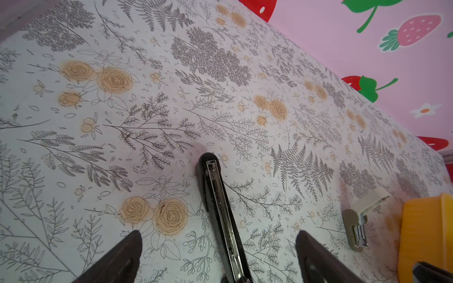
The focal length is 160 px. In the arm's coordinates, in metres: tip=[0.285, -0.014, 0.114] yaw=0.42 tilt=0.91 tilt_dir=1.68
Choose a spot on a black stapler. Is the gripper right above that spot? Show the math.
Black stapler: at (216, 196)
Where the gripper would land: (184, 229)
Error right in the picture ~ 0.030 m
Error up in the picture ~ 0.034 m
Picture right, in the arm's axes = (cos(yaw), sin(yaw)) = (cos(0.42), sin(0.42)) = (0.913, 0.408)
Picture up, in the arm's axes = (-sin(yaw), cos(yaw)) = (-0.408, 0.913)
Move = error right * picture right + error up * picture up = 0.030 * (0.913, 0.408) + 0.034 * (-0.408, 0.913) = (0.014, 0.043) m
Target = tip + move = (0.285, -0.014) + (0.014, 0.043) = (0.299, 0.029) m
Distance to move = sqrt(0.014**2 + 0.043**2) = 0.045 m
Lined up (within 0.02 m)? 0.045 >= 0.02, so no
